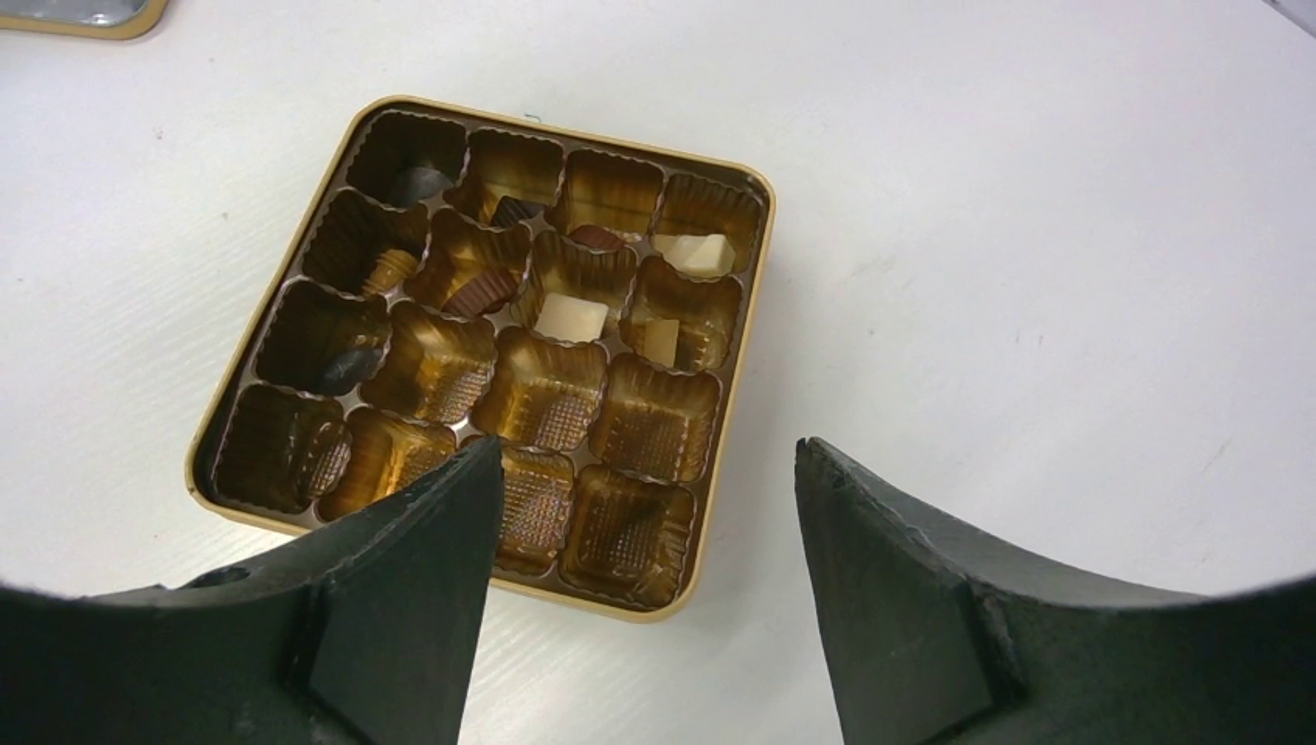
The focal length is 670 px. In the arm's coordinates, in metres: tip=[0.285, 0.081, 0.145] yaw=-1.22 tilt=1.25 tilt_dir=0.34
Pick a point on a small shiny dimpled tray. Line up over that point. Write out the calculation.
Small shiny dimpled tray: at (509, 298)
Where the gripper would land: (639, 531)
Error right in the picture ≈ -0.054 m
Error up in the picture ≈ 0.088 m
Picture right, in the arm's axes = (cos(yaw), sin(yaw)) = (cos(-1.22), sin(-1.22)) = (0.344, -0.939)
Picture up, in the arm's axes = (-sin(yaw), cos(yaw)) = (0.939, 0.344)
Move = error right × picture right + error up × picture up = -0.054 × (0.344, -0.939) + 0.088 × (0.939, 0.344) = (0.064, 0.081) m
New position = tip + move = (0.285, 0.081) + (0.064, 0.081) = (0.349, 0.162) m
Distance to move = √(0.064² + 0.081²) = 0.103 m
Lined up already (within 0.02 m)? 0.103 ≥ 0.02, so no
